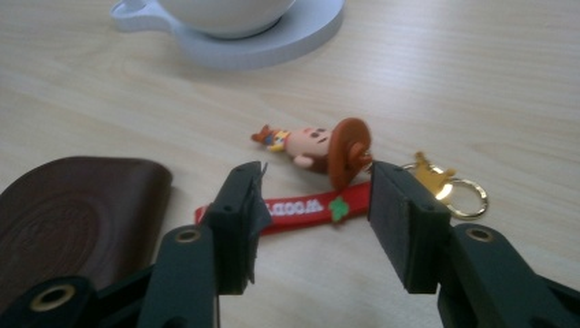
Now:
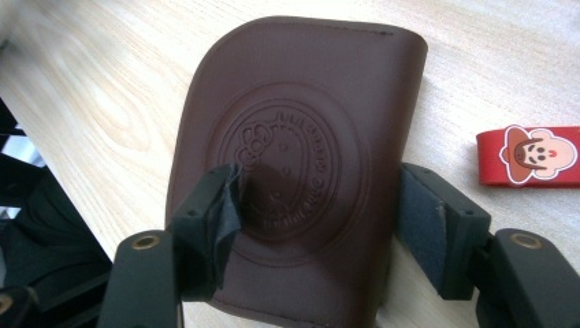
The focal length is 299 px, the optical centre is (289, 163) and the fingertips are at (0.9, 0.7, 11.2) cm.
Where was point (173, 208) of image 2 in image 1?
out of view
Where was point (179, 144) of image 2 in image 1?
out of view
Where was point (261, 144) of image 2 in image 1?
[43, 233]
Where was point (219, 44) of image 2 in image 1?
[28, 174]
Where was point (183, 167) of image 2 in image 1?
out of view
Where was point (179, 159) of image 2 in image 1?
out of view
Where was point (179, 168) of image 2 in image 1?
out of view
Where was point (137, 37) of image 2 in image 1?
out of view
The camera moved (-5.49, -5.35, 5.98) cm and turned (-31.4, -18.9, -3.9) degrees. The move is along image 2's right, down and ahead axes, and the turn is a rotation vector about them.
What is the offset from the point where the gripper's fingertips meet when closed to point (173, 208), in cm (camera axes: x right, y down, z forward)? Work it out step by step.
In image 1: out of view, so can't triangulate
Depth ~ 11.4 cm
Right of the camera = (x - centre x) * depth / focal length = (173 - 289) * 11.4 / 299 = -4.4 cm
Down from the camera = (y - centre y) * depth / focal length = (208 - 163) * 11.4 / 299 = 1.7 cm
From the fingertips = (right, down, depth) - fingertips = (-4.4, 1.7, 11.4) - (0.9, 0.7, 11.2) = (-5.3, 1.0, 0.2) cm
Would closing now pinch that exact spot? no
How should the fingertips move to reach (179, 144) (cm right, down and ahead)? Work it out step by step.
In image 1: out of view, so can't triangulate
Depth ~ 12.2 cm
Right of the camera = (x - centre x) * depth / focal length = (179 - 289) * 12.2 / 299 = -4.5 cm
Down from the camera = (y - centre y) * depth / focal length = (144 - 163) * 12.2 / 299 = -0.8 cm
From the fingertips = (right, down, depth) - fingertips = (-4.5, -0.8, 12.2) - (0.9, 0.7, 11.2) = (-5.4, -1.5, 1.0) cm
Would closing now pinch that exact spot? no
